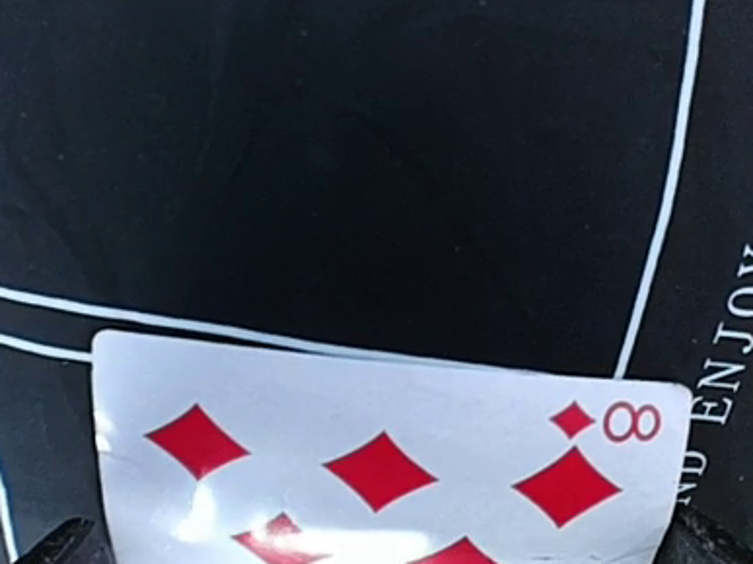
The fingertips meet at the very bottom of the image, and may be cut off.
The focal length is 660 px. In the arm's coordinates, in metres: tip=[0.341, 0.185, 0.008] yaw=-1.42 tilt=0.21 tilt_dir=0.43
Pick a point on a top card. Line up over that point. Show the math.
Top card: at (427, 514)
Where the gripper would land: (380, 559)
Gap right in the image ≈ 0.007 m
Gap up in the image ≈ 0.013 m
Image right, in the arm's axes = (cos(yaw), sin(yaw)) = (cos(-1.42), sin(-1.42)) = (0.150, -0.989)
Image up, in the arm's axes = (-sin(yaw), cos(yaw)) = (0.989, 0.150)
Move = gap right × image right + gap up × image up = 0.007 × (0.150, -0.989) + 0.013 × (0.989, 0.150) = (0.014, -0.005) m
New position = tip + move = (0.341, 0.185) + (0.014, -0.005) = (0.355, 0.180) m
Distance to move = √(0.014² + (-0.005)²) = 0.015 m
Lined up to begin with (within 0.02 m)? 0.015 < 0.02, so yes
